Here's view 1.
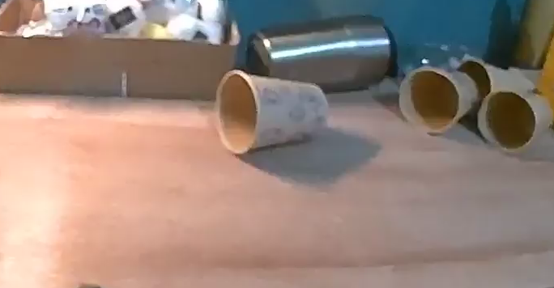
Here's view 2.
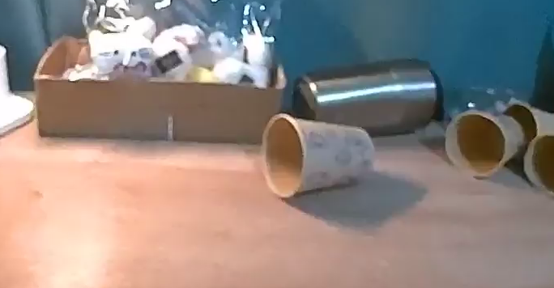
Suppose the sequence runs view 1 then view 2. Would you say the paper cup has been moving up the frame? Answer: no
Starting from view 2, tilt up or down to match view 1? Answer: down
